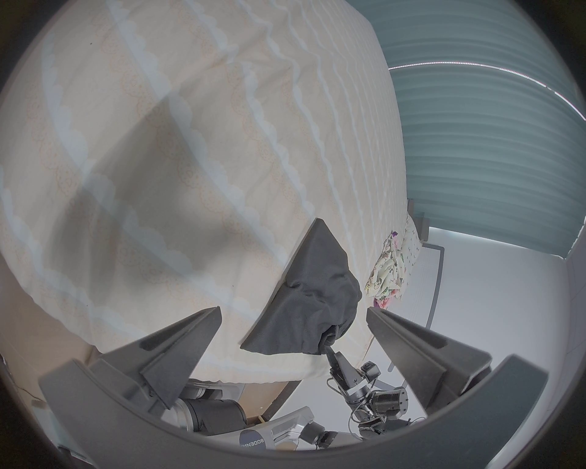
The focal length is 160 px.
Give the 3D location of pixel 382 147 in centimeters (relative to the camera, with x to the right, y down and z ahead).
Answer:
(31.2, -30.3, 45.8)

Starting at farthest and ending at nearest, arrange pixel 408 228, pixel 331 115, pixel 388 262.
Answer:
pixel 408 228 → pixel 388 262 → pixel 331 115

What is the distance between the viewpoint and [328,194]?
9.83 inches

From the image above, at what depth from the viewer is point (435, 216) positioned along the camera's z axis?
145.0 centimetres

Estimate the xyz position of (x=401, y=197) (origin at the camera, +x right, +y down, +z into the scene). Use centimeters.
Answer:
(73.7, -25.2, 92.3)

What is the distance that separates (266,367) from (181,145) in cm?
31.5

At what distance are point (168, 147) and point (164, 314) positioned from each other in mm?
135

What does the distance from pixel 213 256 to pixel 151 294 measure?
6.2 centimetres

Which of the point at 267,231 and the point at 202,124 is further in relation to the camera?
the point at 267,231

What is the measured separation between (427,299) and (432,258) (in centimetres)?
45.7

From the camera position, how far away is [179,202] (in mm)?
104

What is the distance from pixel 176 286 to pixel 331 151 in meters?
0.271

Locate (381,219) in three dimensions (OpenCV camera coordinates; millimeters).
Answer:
(337, -60, 547)

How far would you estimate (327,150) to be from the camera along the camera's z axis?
0.227m

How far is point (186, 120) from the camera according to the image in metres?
0.092

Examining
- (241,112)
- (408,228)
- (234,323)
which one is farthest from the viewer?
(408,228)

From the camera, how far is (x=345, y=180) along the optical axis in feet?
0.942

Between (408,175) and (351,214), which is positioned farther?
(408,175)

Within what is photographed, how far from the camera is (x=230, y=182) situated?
13.2cm

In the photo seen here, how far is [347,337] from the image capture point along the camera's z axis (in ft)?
1.804

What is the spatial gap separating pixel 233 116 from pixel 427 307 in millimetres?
1727

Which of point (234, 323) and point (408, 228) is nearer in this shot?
point (234, 323)

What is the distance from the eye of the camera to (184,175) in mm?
103
